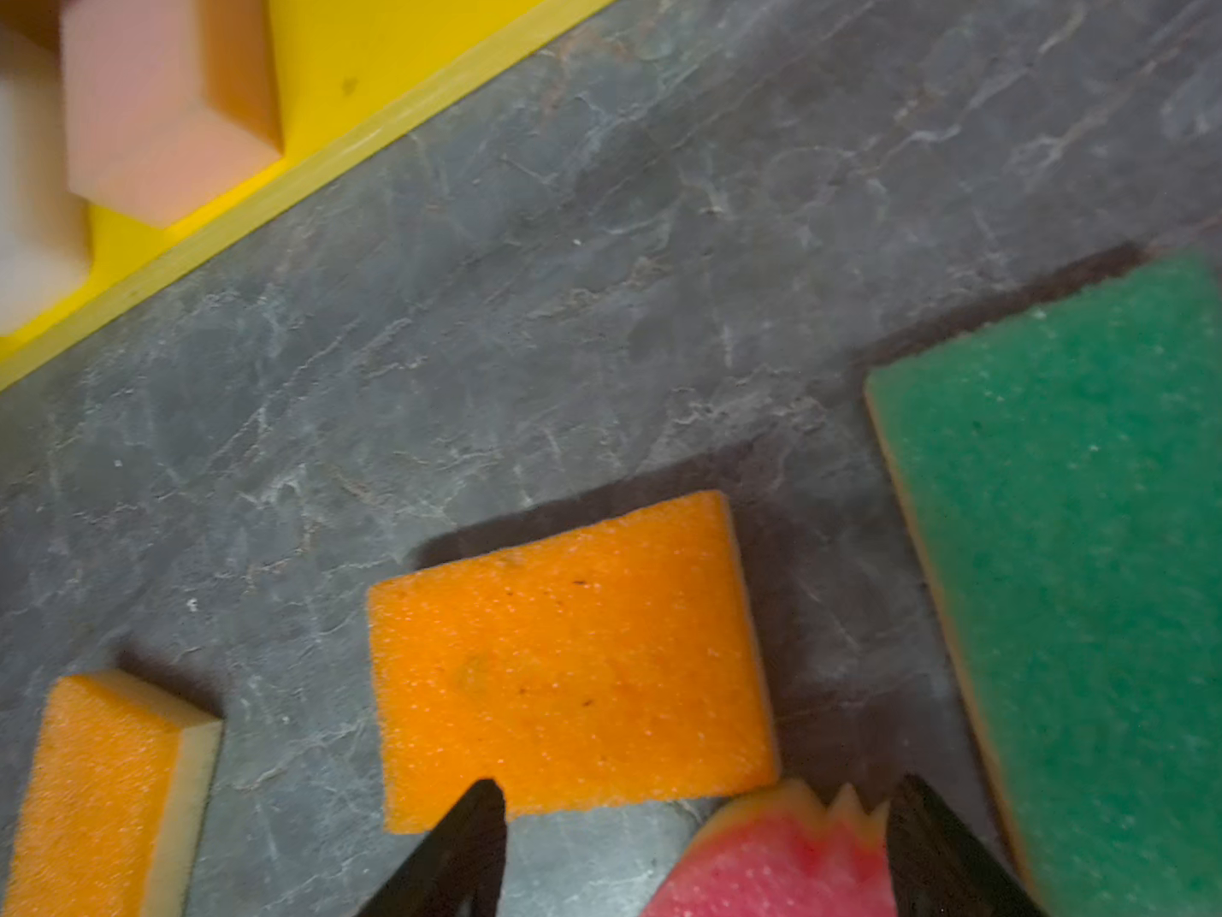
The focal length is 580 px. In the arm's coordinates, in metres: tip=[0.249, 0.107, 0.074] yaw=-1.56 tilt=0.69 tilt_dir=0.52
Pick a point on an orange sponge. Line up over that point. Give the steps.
Orange sponge: at (570, 663)
Where the gripper would land: (750, 734)
Gap right in the image ≈ -0.048 m
Gap up in the image ≈ 0.014 m
Image right, in the arm's axes = (cos(yaw), sin(yaw)) = (cos(-1.56), sin(-1.56)) = (0.011, -1.000)
Image up, in the arm's axes = (-sin(yaw), cos(yaw)) = (1.000, 0.011)
Move = gap right × image right + gap up × image up = -0.048 × (0.011, -1.000) + 0.014 × (1.000, 0.011) = (0.013, 0.048) m
Target = tip + move = (0.249, 0.107) + (0.013, 0.048) = (0.262, 0.155) m
Length of the move = √(0.013² + 0.048²) = 0.050 m
Lined up before moving (within 0.02 m)? 0.050 ≥ 0.02, so no
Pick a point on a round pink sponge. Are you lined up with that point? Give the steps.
Round pink sponge: at (764, 902)
Where the gripper would land: (750, 734)
Gap right in the image ≈ 0.008 m
Gap up in the image ≈ -0.024 m
Image right, in the arm's axes = (cos(yaw), sin(yaw)) = (cos(-1.56), sin(-1.56)) = (0.011, -1.000)
Image up, in the arm's axes = (-sin(yaw), cos(yaw)) = (1.000, 0.011)
Move = gap right × image right + gap up × image up = 0.008 × (0.011, -1.000) + (-0.024) × (1.000, 0.011) = (-0.024, -0.008) m
Target = tip + move = (0.249, 0.107) + (-0.024, -0.008) = (0.225, 0.099) m
Length of the move = √((-0.024)² + (-0.008)²) = 0.025 m
Lined up (within 0.02 m)? 0.025 ≥ 0.02, so no
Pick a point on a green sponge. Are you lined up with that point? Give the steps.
Green sponge: at (1165, 609)
Where the gripper would land: (750, 734)
Gap right in the image ≈ 0.083 m
Gap up in the image ≈ 0.029 m
Image right, in the arm's axes = (cos(yaw), sin(yaw)) = (cos(-1.56), sin(-1.56)) = (0.011, -1.000)
Image up, in the arm's axes = (-sin(yaw), cos(yaw)) = (1.000, 0.011)
Move = gap right × image right + gap up × image up = 0.083 × (0.011, -1.000) + 0.029 × (1.000, 0.011) = (0.030, -0.083) m
Target = tip + move = (0.249, 0.107) + (0.030, -0.083) = (0.279, 0.024) m
Length of the move = √(0.030² + (-0.083)²) = 0.088 m
Lined up (within 0.02 m)? 0.088 ≥ 0.02, so no
